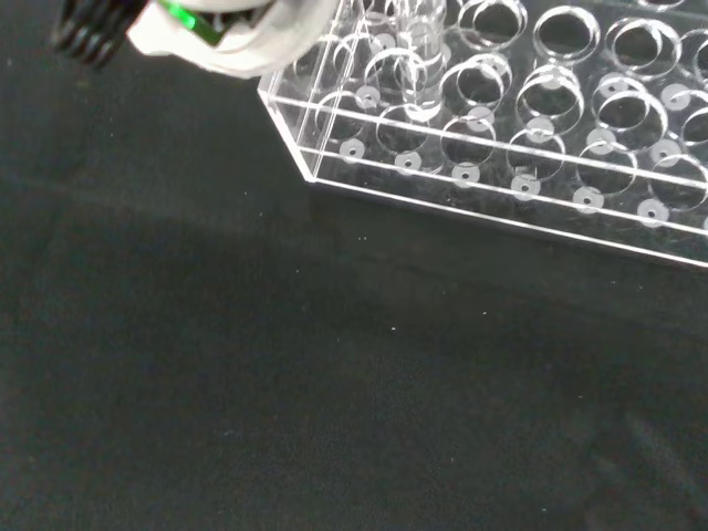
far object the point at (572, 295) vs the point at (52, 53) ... The point at (52, 53)
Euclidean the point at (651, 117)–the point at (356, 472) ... 0.181 m
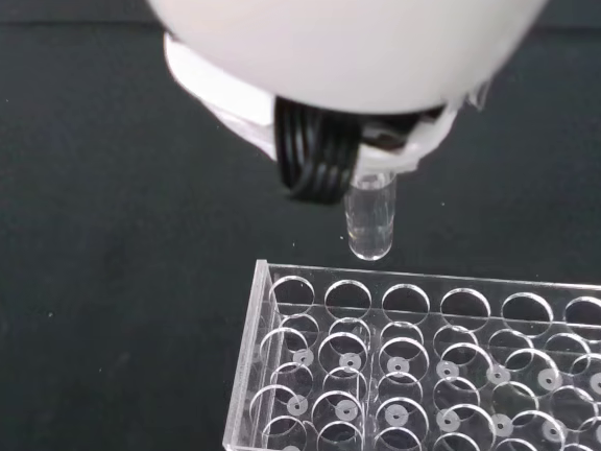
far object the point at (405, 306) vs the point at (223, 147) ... The point at (223, 147)
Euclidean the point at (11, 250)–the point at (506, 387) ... 0.292 m
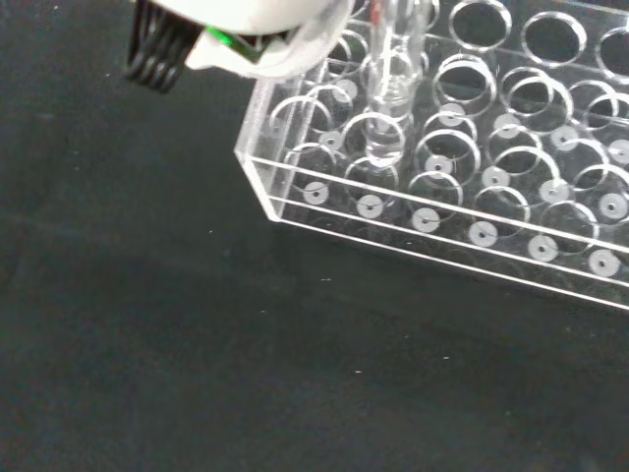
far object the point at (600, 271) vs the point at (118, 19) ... The point at (118, 19)
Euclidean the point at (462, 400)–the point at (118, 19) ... 0.237 m
